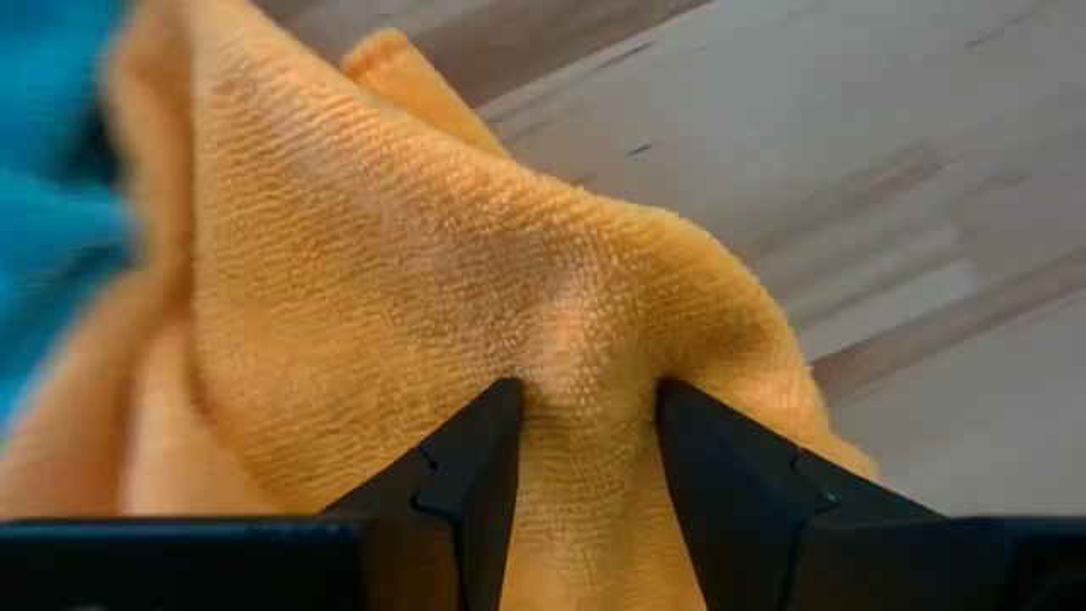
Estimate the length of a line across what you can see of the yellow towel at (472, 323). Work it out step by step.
Actual size ~ 13.2 cm
Edges: (139, 261), (815, 387)
Size in the image = sqrt((815 - 139)**2 + (387 - 261)**2) = 688 px
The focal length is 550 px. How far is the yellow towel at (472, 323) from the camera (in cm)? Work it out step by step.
Distance from the camera = focal length * actual size / size in the image = 550 * 13.2 / 688 = 10.6 cm
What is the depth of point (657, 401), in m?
0.104
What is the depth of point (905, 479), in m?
0.140
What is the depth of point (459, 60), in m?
0.121
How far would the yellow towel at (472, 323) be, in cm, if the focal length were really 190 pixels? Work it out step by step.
Distance from the camera = focal length * actual size / size in the image = 190 * 13.2 / 688 = 3.6 cm
